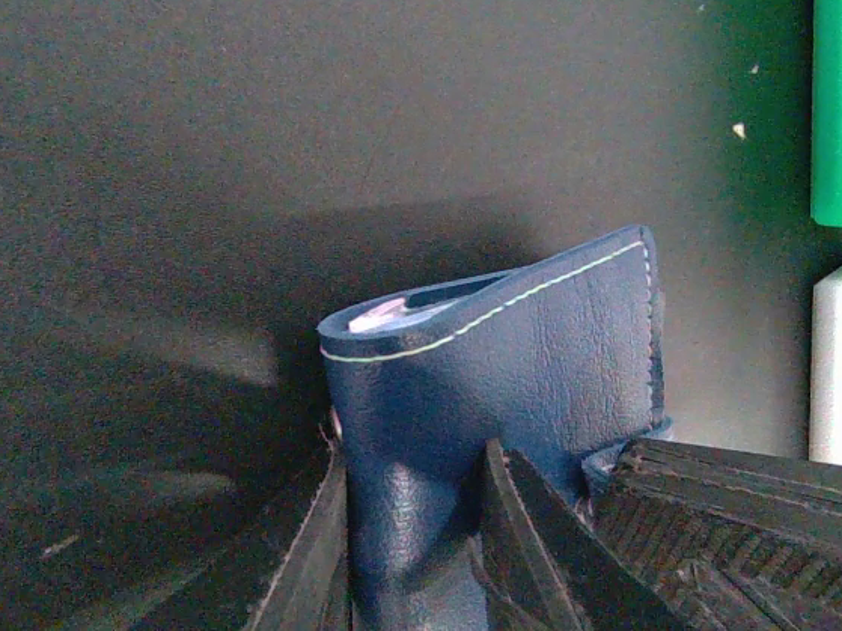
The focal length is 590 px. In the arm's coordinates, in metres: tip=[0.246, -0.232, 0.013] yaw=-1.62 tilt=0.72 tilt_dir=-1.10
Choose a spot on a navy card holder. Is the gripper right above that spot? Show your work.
Navy card holder: at (533, 345)
Going straight down, the gripper lands at: (417, 478)
Gap right in the image ≈ 0.013 m
Gap up in the image ≈ 0.023 m
Image right, in the arm's axes = (cos(yaw), sin(yaw)) = (cos(-1.62), sin(-1.62)) = (-0.049, -0.999)
Image up, in the arm's axes = (-sin(yaw), cos(yaw)) = (0.999, -0.049)
Move = gap right × image right + gap up × image up = 0.013 × (-0.049, -0.999) + 0.023 × (0.999, -0.049) = (0.022, -0.014) m
Target = tip + move = (0.246, -0.232) + (0.022, -0.014) = (0.268, -0.246) m
Distance to move = √(0.022² + (-0.014)²) = 0.026 m
Lined up (within 0.02 m)? 0.026 ≥ 0.02, so no
